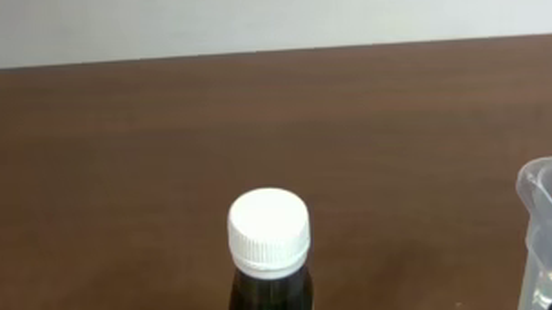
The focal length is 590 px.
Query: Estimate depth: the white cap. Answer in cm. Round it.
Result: approximately 21 centimeters
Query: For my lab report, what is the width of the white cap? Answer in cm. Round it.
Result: approximately 3 centimeters
